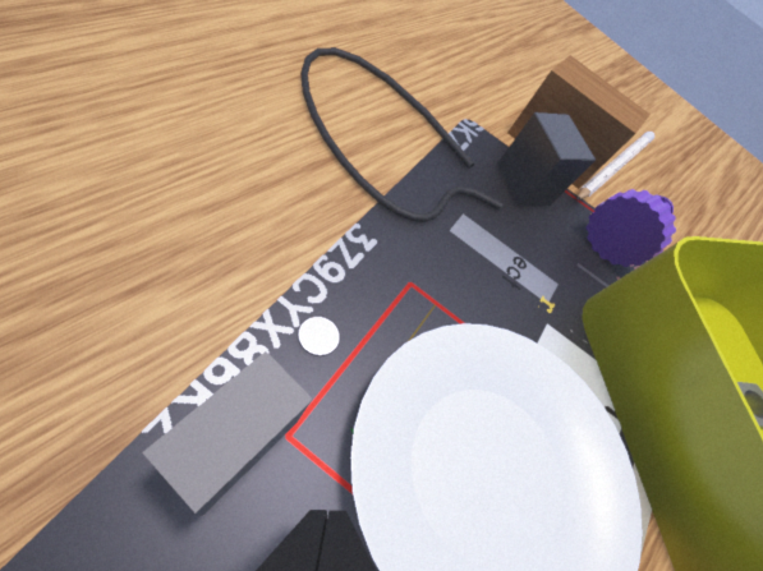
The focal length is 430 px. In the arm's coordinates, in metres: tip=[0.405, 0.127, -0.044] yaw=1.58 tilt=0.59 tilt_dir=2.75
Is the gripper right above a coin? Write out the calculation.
Coin: pixel (318, 336)
Spot straight below the gripper: (312, 523)
Error right in the image ≈ -0.002 m
Error up in the image ≈ 0.082 m
Image right, in the arm's axes = (cos(yaw), sin(yaw)) = (cos(1.58), sin(1.58)) = (-0.009, 1.000)
Image up, in the arm's axes = (-sin(yaw), cos(yaw)) = (-1.000, -0.009)
Move = error right · image right + error up · image up = -0.002 · (-0.009, 1.000) + 0.082 · (-1.000, -0.009) = (-0.082, -0.003) m
Goal = tip + move = (0.405, 0.127) + (-0.082, -0.003) = (0.323, 0.124) m
Length of the move = √((-0.082)² + (-0.003)²) = 0.082 m
Lined up (within 0.02 m)? 0.082 ≥ 0.02, so no
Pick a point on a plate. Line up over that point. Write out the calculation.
Plate: pixel (493, 480)
Spot straight below the gripper: (312, 523)
Error right in the image ≈ 0.084 m
Error up in the image ≈ 0.019 m
Image right, in the arm's axes = (cos(yaw), sin(yaw)) = (cos(1.58), sin(1.58)) = (-0.009, 1.000)
Image up, in the arm's axes = (-sin(yaw), cos(yaw)) = (-1.000, -0.009)
Move = error right · image right + error up · image up = 0.084 · (-0.009, 1.000) + 0.019 · (-1.000, -0.009) = (-0.020, 0.084) m
Goal = tip + move = (0.405, 0.127) + (-0.020, 0.084) = (0.385, 0.211) m
Length of the move = √((-0.020)² + 0.084²) = 0.086 m
Lined up before the move (within 0.02 m)? 0.086 ≥ 0.02, so no
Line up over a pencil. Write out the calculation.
Pencil: pixel (615, 165)
Spot straight below the gripper: (312, 523)
Error right in the image ≈ 0.224 m
Error up in the image ≈ 0.256 m
Image right, in the arm's axes = (cos(yaw), sin(yaw)) = (cos(1.58), sin(1.58)) = (-0.009, 1.000)
Image up, in the arm's axes = (-sin(yaw), cos(yaw)) = (-1.000, -0.009)
Move = error right · image right + error up · image up = 0.224 · (-0.009, 1.000) + 0.256 · (-1.000, -0.009) = (-0.258, 0.222) m
Goal = tip + move = (0.405, 0.127) + (-0.258, 0.222) = (0.147, 0.349) m
Length of the move = √((-0.258)² + 0.222²) = 0.340 m
Lined up before the move (within 0.02 m)? 0.340 ≥ 0.02, so no
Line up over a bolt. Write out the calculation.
Bolt: pixel (631, 228)
Spot straight below the gripper: (312, 523)
Error right in the image ≈ 0.190 m
Error up in the image ≈ 0.170 m
Image right, in the arm's axes = (cos(yaw), sin(yaw)) = (cos(1.58), sin(1.58)) = (-0.009, 1.000)
Image up, in the arm's axes = (-sin(yaw), cos(yaw)) = (-1.000, -0.009)
Move = error right · image right + error up · image up = 0.190 · (-0.009, 1.000) + 0.170 · (-1.000, -0.009) = (-0.172, 0.188) m
Goal = tip + move = (0.405, 0.127) + (-0.172, 0.188) = (0.233, 0.315) m
Length of the move = √((-0.172)² + 0.188²) = 0.255 m
Lined up before the move (within 0.02 m)? 0.255 ≥ 0.02, so no
